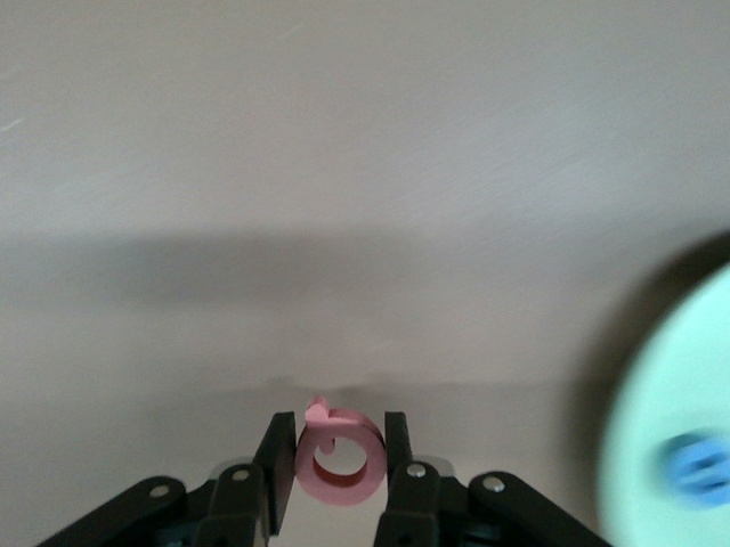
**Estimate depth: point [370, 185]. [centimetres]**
Around 18.0 cm.

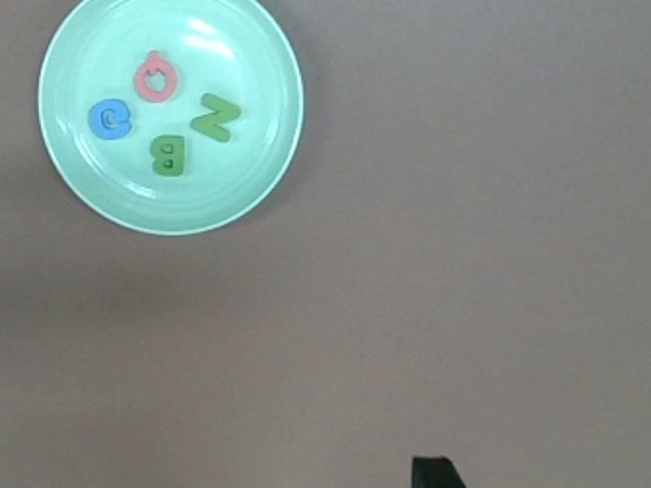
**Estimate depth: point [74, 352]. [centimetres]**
Around 61.3 cm.

